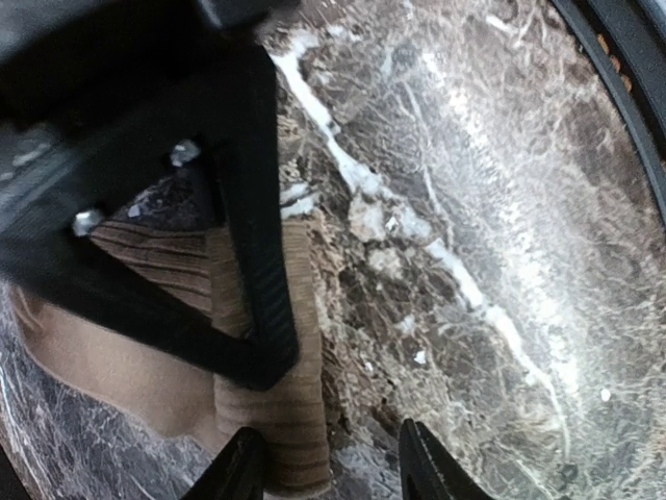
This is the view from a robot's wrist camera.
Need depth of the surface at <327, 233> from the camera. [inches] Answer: 4.3
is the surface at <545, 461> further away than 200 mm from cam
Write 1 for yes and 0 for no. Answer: 0
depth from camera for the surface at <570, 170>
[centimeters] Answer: 9.2
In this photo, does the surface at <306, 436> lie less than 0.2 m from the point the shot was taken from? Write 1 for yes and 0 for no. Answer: 1
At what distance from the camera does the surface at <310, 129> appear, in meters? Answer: 0.109
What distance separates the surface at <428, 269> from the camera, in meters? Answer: 0.103
